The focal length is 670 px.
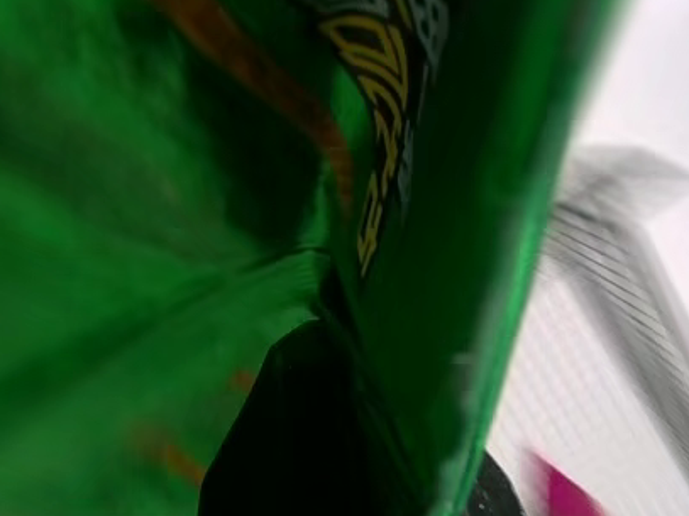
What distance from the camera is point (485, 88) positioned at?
93 millimetres

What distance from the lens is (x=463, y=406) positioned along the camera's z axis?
0.216ft

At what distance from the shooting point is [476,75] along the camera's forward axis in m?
0.094

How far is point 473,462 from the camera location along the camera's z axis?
67 mm

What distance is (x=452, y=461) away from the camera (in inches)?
2.53

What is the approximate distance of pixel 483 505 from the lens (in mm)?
69

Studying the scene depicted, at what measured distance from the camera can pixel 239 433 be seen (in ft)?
0.230

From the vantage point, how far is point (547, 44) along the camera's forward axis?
87 millimetres
